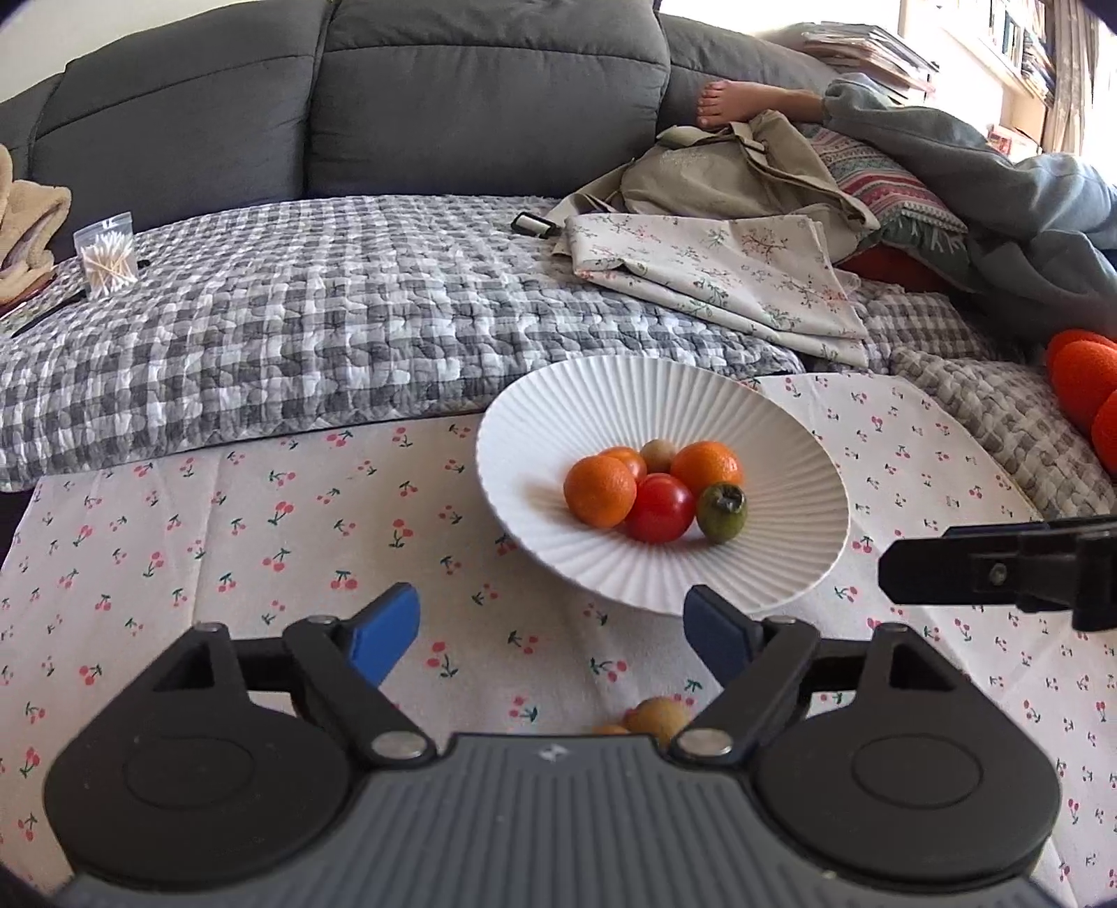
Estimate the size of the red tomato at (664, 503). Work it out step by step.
Real size: about 3.6 cm
Edge pixels: (651, 542), (674, 478)
Apparent size = sqrt((674 - 651)^2 + (542 - 478)^2) = 68 px
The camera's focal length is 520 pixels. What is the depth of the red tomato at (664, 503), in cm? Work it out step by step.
Depth = focal length * real size / apparent size = 520 * 3.6 / 68 = 27.5 cm
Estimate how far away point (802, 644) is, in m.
0.086
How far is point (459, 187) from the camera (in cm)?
71.0
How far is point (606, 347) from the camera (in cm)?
38.7
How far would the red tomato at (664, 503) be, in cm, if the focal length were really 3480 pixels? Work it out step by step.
Depth = focal length * real size / apparent size = 3480 * 3.6 / 68 = 184.2 cm
